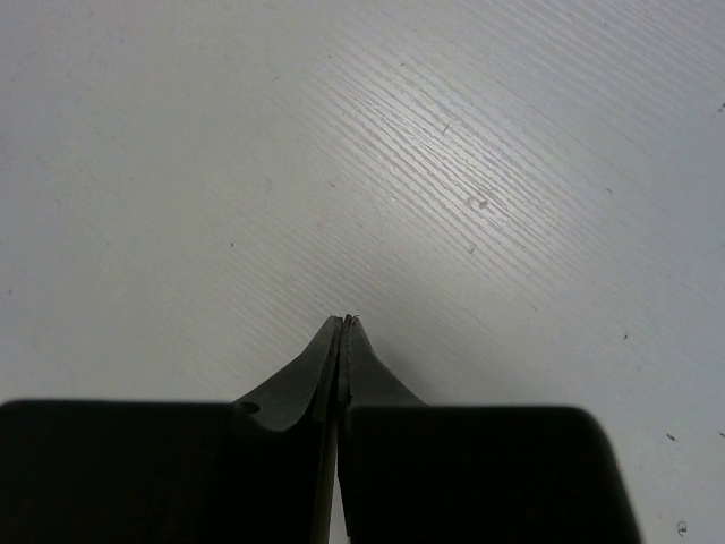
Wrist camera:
**Question:** the depth at the spot at [420, 251]? (in centimeters)
**Answer:** 21.9

**Question:** Is the spot at [65, 64] nearer to the point the photo was taken from than the spot at [673, 152]? (yes/no)
**Answer:** no

**Question:** Please tell me whether the spot at [62, 282] or the spot at [551, 261] is farther from the camera.
**Answer:** spot at [62, 282]

**Question:** Where along the depth axis is the spot at [596, 193], counting from the camera? (in centimeters)
**Answer:** 20.5

**Question:** Estimate the camera's range to the spot at [510, 70]. (in centimeters)
**Answer:** 20.8

